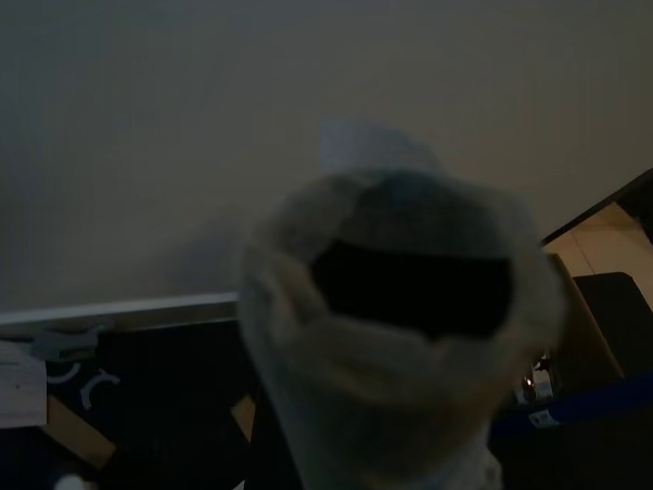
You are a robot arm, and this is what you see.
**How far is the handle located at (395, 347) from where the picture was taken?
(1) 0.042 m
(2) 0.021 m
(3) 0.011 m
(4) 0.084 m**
4

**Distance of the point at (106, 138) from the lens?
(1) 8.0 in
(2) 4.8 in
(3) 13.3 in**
3

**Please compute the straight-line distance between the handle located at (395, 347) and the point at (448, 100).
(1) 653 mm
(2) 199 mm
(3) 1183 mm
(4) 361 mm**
4

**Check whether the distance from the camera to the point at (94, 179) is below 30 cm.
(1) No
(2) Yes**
1

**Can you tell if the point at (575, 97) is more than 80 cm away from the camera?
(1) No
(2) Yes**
1

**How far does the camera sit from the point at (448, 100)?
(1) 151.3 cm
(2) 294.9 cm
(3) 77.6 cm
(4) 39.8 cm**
4

